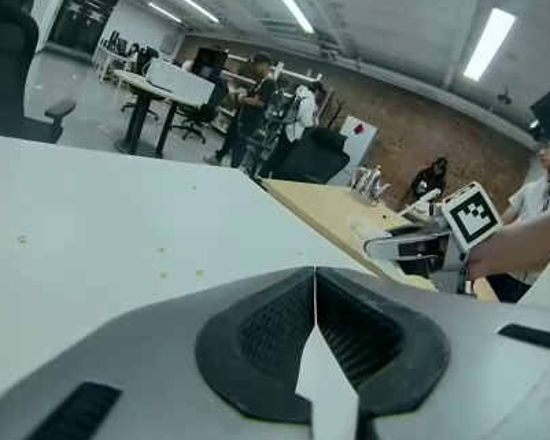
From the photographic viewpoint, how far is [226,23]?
3.641 m

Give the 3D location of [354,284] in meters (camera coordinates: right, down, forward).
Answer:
(0.035, 0.031, 0.092)

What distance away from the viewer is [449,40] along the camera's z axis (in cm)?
135.8

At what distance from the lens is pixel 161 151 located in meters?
2.271

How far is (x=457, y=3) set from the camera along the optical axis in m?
0.808

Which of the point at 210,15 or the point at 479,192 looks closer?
the point at 479,192

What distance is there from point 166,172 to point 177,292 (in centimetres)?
32.1

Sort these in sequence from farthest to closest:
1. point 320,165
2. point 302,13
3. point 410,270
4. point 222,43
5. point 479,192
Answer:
point 222,43
point 302,13
point 320,165
point 410,270
point 479,192

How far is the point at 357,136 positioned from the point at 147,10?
6035mm

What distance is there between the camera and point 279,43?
3512 millimetres

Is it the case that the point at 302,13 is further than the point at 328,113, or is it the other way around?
the point at 328,113

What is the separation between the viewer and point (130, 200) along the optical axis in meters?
0.323

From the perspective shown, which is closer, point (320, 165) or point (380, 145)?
point (320, 165)

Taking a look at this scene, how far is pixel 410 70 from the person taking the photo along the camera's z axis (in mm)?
2515

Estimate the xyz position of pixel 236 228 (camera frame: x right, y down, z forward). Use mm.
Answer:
(-73, 17, 405)

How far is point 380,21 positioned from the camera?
176.5 cm

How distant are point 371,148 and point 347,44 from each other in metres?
2.032

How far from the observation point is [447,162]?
259.0cm

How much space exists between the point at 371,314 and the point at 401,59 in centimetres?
407.4

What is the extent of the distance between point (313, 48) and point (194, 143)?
9.577ft

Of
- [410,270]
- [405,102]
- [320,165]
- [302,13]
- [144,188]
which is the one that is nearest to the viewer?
[410,270]

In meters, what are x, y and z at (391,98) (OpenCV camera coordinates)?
(2.048, -2.110, 2.860)

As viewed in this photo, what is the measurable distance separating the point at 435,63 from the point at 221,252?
3776 mm
